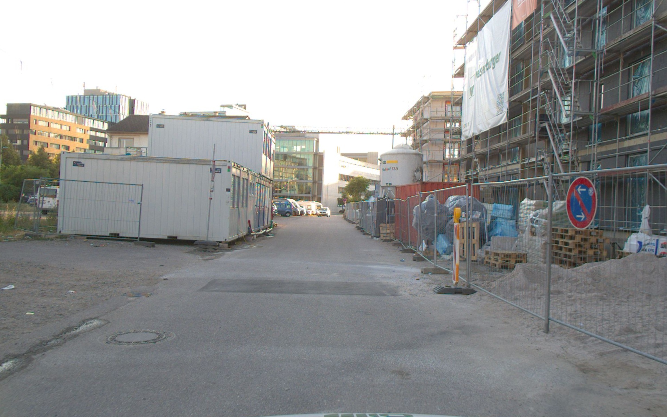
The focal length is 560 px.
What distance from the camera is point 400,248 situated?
22635 mm

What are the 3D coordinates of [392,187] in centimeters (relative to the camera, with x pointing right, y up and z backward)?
(309, 96, -3240)

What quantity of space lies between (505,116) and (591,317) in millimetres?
21894

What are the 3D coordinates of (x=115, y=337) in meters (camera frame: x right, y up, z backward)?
(-2.60, -1.47, -6.50)

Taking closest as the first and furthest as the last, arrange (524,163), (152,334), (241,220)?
(152,334)
(241,220)
(524,163)

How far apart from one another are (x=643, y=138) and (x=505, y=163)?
34.5ft

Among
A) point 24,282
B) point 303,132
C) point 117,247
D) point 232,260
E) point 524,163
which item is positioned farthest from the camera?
point 303,132

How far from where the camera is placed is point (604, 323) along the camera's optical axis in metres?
7.63

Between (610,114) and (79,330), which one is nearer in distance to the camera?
(79,330)

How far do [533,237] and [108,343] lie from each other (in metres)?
12.2

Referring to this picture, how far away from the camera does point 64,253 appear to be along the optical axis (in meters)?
15.0

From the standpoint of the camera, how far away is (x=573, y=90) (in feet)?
67.1

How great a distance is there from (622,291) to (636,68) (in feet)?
37.3

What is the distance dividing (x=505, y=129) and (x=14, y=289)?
27391 mm

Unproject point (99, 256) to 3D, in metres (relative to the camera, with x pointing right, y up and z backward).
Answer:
(-6.38, -1.30, -14.97)

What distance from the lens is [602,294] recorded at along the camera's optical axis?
991 cm

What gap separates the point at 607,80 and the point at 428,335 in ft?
55.6

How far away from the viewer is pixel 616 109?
18003mm

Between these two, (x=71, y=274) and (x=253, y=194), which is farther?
(x=253, y=194)

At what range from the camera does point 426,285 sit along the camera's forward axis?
37.7 ft

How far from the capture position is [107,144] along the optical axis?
76830 mm

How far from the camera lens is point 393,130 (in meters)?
38.7

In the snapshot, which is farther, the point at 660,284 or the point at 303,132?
the point at 303,132
